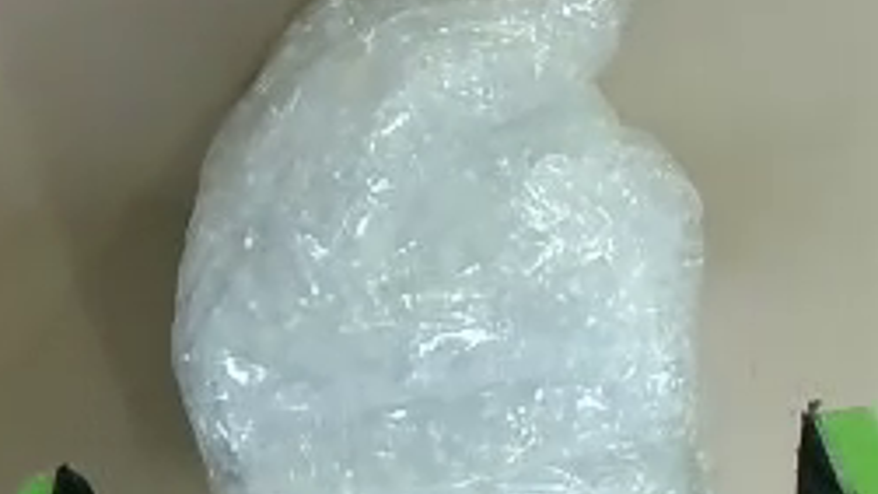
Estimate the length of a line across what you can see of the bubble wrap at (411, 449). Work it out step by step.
True size ~ 5.2 cm
Edges: (211, 469), (691, 423)
Size in pixels = sqrt((691 - 211)**2 + (469 - 423)**2) = 482 px
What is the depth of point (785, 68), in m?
0.202
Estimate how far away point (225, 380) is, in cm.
12.5
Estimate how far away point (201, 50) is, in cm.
19.4
